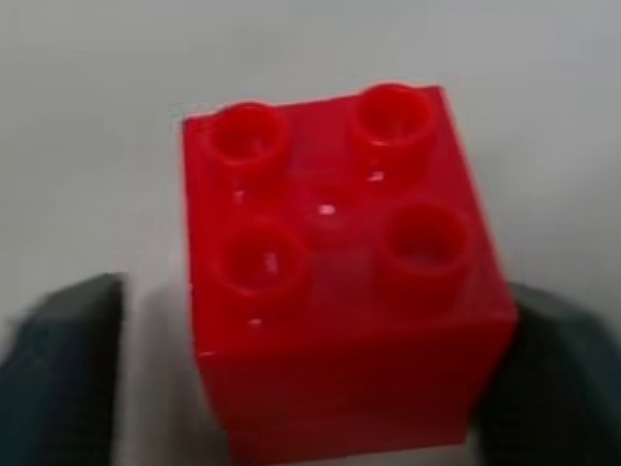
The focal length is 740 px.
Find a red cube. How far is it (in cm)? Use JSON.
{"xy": [353, 314], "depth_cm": 7.3}
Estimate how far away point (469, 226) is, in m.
0.073
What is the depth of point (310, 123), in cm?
8.7
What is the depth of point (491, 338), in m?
0.075
